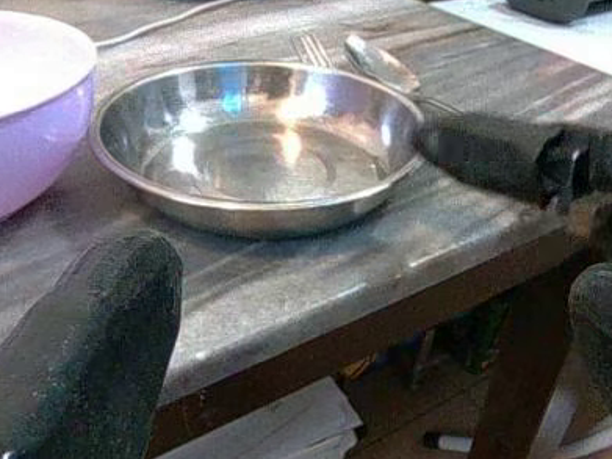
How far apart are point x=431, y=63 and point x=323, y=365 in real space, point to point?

29.4 centimetres

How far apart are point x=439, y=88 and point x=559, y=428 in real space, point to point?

36.8 centimetres

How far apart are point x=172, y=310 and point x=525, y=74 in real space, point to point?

43.1 centimetres

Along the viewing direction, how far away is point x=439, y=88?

43.1 centimetres

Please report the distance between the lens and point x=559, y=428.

59.7 centimetres

